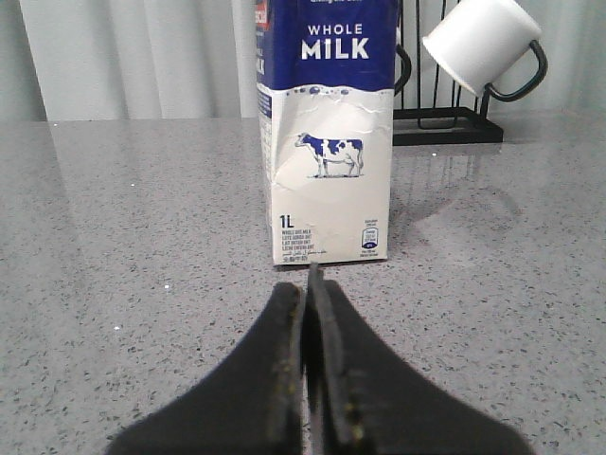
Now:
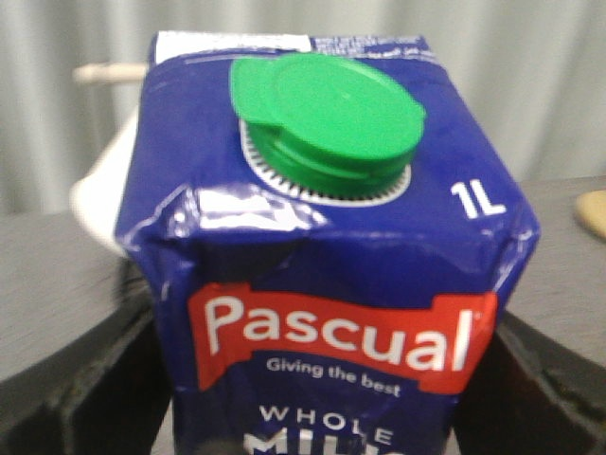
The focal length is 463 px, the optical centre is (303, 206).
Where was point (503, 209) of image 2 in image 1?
out of view
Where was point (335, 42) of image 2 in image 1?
out of view
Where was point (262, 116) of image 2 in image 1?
out of view
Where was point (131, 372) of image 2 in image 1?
out of view
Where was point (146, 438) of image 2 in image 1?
on the gripper
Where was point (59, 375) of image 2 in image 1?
out of view
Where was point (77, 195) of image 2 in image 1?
hidden
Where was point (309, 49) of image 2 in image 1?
out of view
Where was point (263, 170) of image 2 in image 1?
out of view
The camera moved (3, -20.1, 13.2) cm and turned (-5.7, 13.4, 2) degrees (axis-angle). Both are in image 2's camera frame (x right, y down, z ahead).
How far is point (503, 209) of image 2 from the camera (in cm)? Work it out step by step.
In image 1: out of view, so can't triangulate
Estimated depth ≈ 6.8 cm
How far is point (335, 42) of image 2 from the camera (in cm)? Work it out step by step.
In image 1: out of view, so can't triangulate
Estimated depth ≈ 10.0 cm
